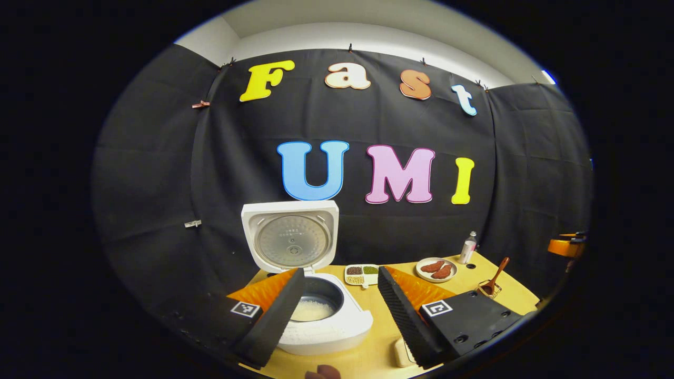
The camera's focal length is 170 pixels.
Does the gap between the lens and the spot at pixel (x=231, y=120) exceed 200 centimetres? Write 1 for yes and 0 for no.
0
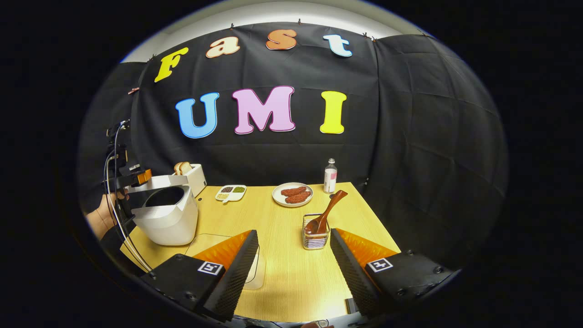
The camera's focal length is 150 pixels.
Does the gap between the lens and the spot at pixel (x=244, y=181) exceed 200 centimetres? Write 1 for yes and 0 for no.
0
